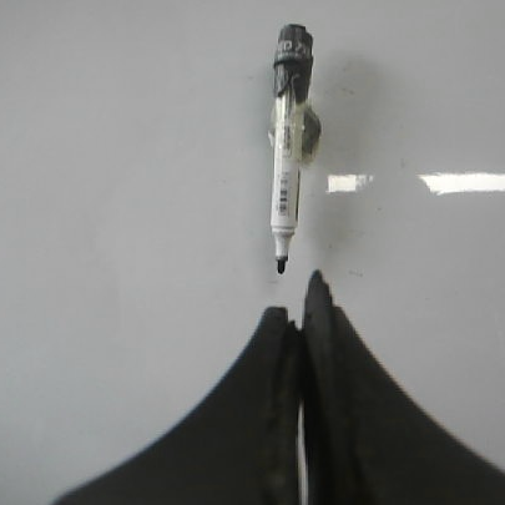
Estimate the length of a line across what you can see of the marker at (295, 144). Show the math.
Real span: about 10.8 cm
Edges: (295, 24), (295, 227)
Span in the image = 227 - 24 = 203 px
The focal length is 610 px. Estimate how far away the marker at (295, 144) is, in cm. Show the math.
Distance from the camera = focal length * real span / span in the image = 610 * 10.8 / 203 = 32.5 cm
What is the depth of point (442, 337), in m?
0.353
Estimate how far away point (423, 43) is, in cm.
36.0
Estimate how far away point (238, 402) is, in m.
0.086
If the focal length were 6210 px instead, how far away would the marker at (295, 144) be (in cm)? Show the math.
Distance from the camera = focal length * real span / span in the image = 6210 * 10.8 / 203 = 330.4 cm
